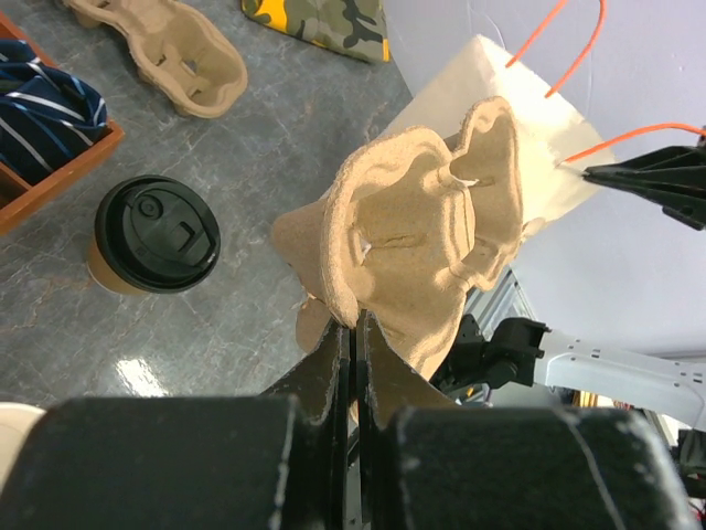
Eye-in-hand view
The spot at pixel x=218, y=346 is at a depth of 427mm.
The spot at pixel x=471, y=257 is at a depth of 230mm.
The spot at pixel x=34, y=102 is at a depth of 296mm.
The spot at pixel x=597, y=165 is at a depth of 383mm.
The spot at pixel x=684, y=61 is at a depth of 593mm.
The spot at pixel x=313, y=57 is at a depth of 619mm.
A straight line from the spot at pixel x=218, y=346 to the spot at pixel x=471, y=257 would be 292mm long.
The estimated depth of the spot at pixel x=253, y=41 from the camera is 545mm.
